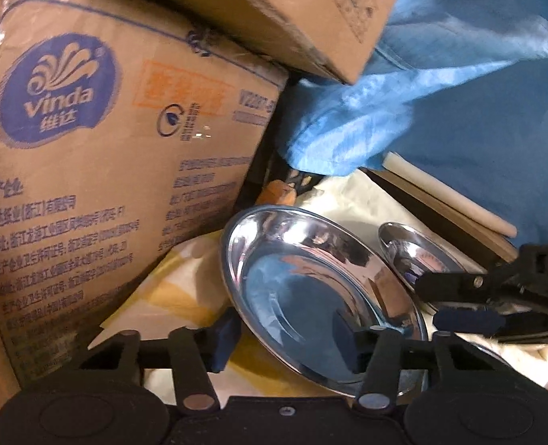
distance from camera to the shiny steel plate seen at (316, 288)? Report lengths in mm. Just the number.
191
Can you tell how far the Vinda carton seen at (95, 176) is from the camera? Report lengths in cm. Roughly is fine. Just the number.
10
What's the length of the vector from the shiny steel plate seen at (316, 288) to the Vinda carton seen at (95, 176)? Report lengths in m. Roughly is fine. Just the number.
0.15
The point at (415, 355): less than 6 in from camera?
yep
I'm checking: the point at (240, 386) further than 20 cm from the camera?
nope
